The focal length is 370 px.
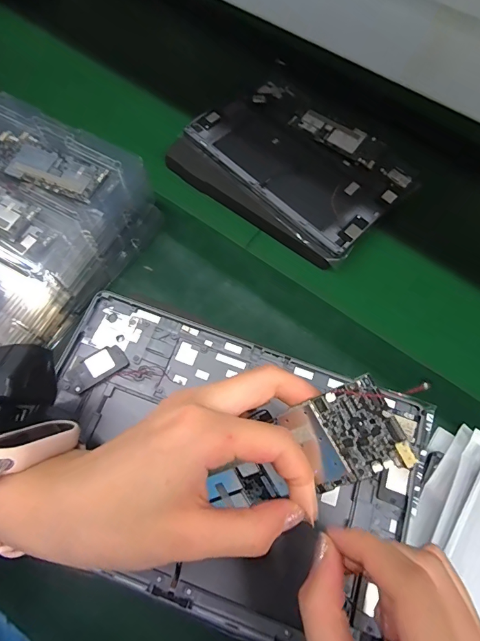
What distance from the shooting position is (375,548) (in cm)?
15.1

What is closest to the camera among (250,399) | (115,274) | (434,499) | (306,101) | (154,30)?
(250,399)

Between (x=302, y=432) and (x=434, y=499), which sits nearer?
(x=302, y=432)

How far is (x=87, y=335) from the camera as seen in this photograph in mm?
273

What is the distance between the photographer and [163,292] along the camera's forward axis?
402 mm

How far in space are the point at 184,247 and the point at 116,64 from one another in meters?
0.60

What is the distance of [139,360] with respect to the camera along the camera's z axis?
26.7 cm

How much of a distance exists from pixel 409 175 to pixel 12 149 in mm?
460

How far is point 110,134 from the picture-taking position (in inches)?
33.24

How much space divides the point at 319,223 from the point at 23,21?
0.68 meters

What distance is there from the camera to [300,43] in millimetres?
536

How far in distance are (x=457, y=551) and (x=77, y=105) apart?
961 millimetres

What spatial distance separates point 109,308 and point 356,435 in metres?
0.20

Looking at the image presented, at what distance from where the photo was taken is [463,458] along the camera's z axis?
0.34 metres

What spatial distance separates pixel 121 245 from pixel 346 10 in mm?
394

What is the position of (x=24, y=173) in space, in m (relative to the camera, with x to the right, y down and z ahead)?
(-0.218, -0.148, 0.376)

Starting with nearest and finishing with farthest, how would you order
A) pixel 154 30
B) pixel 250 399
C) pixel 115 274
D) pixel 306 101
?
1. pixel 250 399
2. pixel 115 274
3. pixel 306 101
4. pixel 154 30

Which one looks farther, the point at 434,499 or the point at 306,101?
the point at 306,101

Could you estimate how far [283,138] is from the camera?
48.0 centimetres

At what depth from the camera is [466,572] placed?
0.30 meters

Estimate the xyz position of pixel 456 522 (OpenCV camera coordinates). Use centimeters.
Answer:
(18.5, 17.3, 31.9)

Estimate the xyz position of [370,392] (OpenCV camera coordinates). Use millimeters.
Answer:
(58, 32, 164)

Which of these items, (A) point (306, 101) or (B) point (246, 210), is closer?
(B) point (246, 210)
